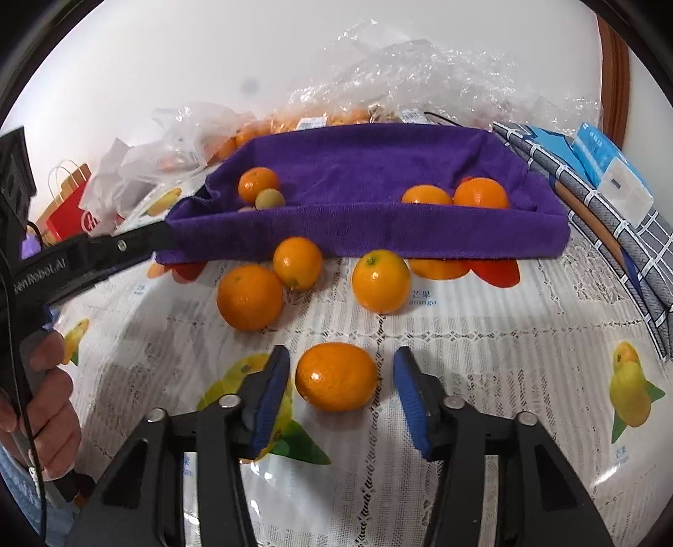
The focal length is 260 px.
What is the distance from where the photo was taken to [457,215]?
5.72 inches

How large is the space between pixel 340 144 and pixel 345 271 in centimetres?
21.3

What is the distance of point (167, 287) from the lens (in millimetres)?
188

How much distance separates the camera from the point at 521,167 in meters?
0.185

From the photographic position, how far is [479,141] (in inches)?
9.63

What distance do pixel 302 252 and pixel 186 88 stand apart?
57.4 centimetres

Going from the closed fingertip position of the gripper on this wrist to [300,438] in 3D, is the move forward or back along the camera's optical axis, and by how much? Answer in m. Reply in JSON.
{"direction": "back", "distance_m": 0.024}

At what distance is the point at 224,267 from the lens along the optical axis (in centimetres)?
19.3

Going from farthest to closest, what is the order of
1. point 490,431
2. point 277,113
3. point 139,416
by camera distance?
point 277,113
point 139,416
point 490,431

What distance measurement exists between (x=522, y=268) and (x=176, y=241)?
0.276 meters

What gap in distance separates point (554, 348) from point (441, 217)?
0.354 ft

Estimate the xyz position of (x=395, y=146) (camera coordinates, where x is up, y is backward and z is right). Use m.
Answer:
(0.176, -0.286, 0.067)

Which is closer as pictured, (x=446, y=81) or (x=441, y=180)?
(x=441, y=180)

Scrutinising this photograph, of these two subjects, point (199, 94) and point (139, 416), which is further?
point (199, 94)

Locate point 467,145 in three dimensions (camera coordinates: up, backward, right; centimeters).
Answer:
(16.9, -25.1, 15.1)

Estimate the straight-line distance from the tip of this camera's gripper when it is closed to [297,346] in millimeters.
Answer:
28

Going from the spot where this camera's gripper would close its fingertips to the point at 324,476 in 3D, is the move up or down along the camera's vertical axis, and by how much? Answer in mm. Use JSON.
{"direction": "down", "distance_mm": 47}

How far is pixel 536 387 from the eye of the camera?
101mm

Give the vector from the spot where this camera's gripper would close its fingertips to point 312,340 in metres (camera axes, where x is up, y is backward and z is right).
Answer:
(0.007, -0.012, -0.017)

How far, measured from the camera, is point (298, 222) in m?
0.165

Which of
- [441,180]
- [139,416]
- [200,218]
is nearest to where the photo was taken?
[139,416]

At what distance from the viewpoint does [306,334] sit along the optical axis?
0.144m

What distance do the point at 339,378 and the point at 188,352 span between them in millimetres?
108

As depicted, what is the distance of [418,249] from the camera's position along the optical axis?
0.539 feet

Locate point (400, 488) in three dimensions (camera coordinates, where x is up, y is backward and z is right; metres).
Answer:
(-0.086, -0.084, 0.025)

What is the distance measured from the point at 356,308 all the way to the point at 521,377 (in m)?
0.104
